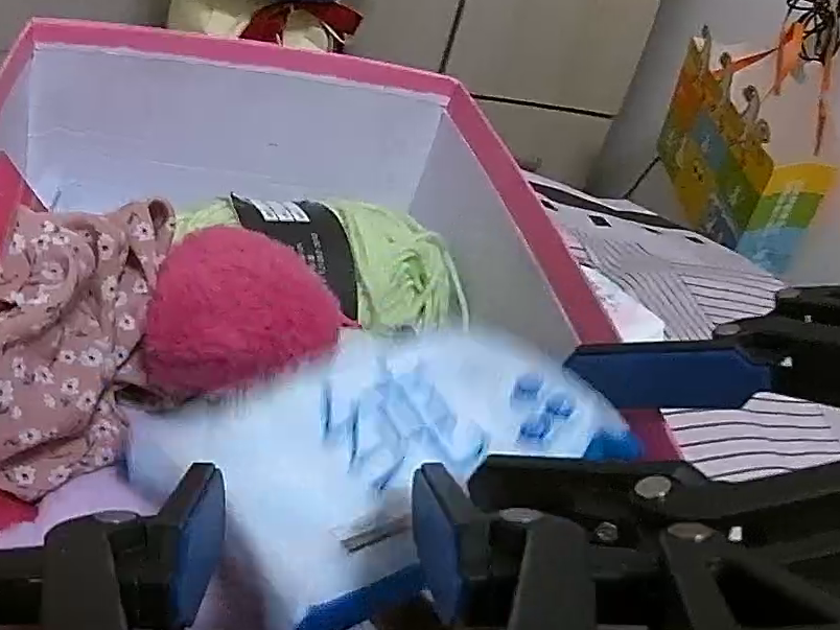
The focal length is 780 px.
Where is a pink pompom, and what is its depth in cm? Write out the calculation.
Pixel: (236, 311)
Endpoints: (144, 333), (318, 276)
Span in the image = √((318 - 144)² + (333 - 276)²) = 183 px
True span ≈ 5.6 cm
Distance from the camera = focal length · true span / span in the image = 780 · 5.6 / 183 = 23.9 cm
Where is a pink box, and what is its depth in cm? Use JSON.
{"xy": [102, 114], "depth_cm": 35.1}
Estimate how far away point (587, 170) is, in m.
1.288
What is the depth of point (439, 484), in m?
0.137
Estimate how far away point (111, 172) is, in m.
0.371
